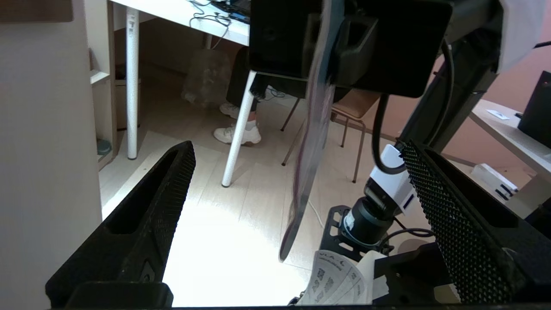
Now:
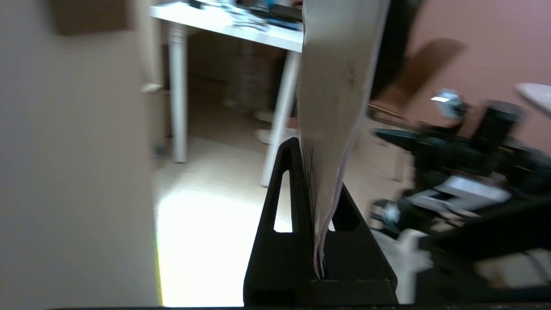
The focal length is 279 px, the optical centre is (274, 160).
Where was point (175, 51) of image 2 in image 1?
[128, 38]
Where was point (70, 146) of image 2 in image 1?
out of view
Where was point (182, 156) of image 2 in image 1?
[132, 151]
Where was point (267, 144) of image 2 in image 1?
[226, 142]
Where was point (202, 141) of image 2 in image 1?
[157, 136]
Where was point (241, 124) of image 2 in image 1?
[200, 120]
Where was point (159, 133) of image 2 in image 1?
[109, 126]
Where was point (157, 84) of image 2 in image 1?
[107, 73]
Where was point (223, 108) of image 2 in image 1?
[182, 102]
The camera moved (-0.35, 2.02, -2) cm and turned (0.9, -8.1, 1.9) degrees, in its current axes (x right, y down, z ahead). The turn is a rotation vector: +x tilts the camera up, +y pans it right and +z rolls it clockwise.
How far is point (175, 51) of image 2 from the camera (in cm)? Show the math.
In image 1: (128, 38)
Lens distortion: small
Without the rotation = (128, 38) rotated by (-0.9, 8.1, -1.9) degrees = (172, 54)
Shift in x = 172 - 175 = -3 px, too small to triangulate
Depth by eye: about 110.6 cm
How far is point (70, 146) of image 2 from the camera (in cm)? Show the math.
In image 1: out of view, so can't triangulate
Depth by eye: about 30.9 cm
